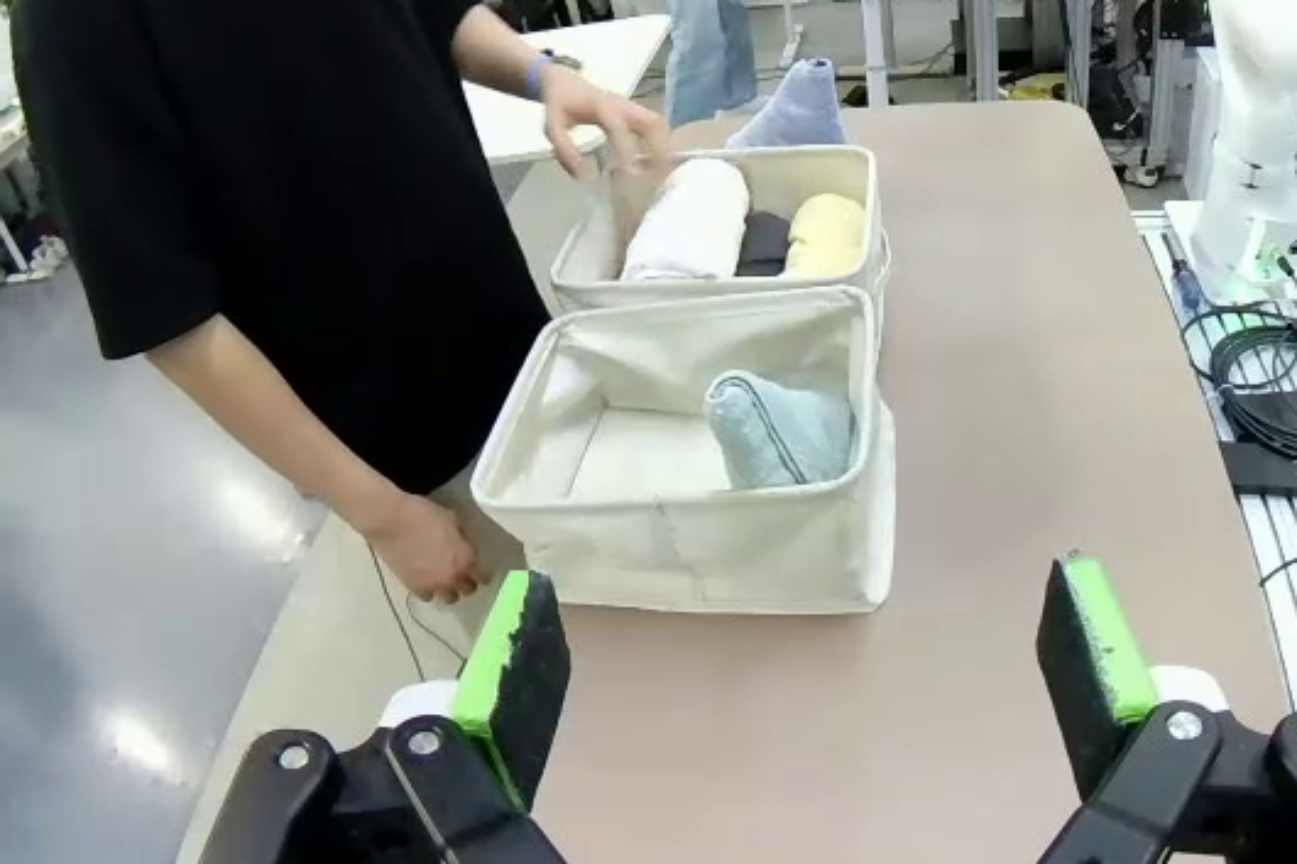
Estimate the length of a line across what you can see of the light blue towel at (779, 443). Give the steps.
True span ≈ 6.4 cm
Edge pixels: (779, 385), (779, 485)
Apparent span = 485 − 385 = 100 px
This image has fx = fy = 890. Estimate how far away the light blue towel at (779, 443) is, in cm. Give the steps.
Distance = focal length × true span / apparent span = 890 × 6.4 / 100 = 57.0 cm
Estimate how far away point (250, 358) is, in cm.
60.3
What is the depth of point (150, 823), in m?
1.325
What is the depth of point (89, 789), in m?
1.375
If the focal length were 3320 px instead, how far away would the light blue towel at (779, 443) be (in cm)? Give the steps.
Distance = focal length × true span / apparent span = 3320 × 6.4 / 100 = 212.5 cm
